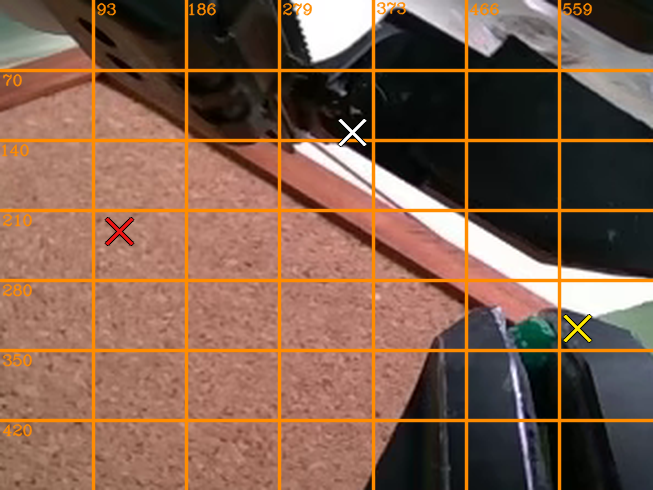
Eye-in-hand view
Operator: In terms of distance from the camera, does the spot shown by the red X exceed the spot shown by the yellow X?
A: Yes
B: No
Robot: A: Yes
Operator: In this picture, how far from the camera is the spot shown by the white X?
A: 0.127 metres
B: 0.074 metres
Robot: A: 0.127 metres
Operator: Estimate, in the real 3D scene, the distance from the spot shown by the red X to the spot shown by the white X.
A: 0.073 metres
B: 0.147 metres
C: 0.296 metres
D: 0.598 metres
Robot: B: 0.147 metres
